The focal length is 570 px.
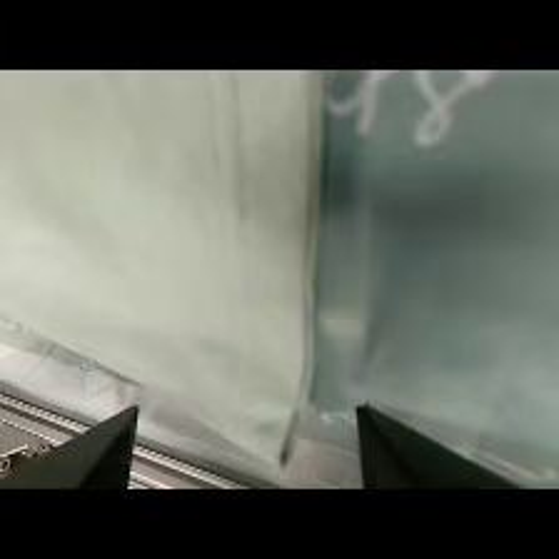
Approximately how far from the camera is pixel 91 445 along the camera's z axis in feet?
0.517

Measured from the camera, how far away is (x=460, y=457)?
151 mm

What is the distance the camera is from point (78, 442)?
0.523ft

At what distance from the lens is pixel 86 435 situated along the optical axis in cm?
16.6

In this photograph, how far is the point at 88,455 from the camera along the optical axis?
0.495 feet

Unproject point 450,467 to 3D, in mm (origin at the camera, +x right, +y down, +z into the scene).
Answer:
(52, 39, 143)

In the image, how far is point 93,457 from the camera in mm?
151

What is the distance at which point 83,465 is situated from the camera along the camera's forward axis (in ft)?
0.479

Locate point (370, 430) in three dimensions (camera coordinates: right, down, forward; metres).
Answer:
(0.040, 0.038, 0.180)

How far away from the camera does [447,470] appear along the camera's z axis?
0.142m

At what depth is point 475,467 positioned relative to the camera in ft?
0.472
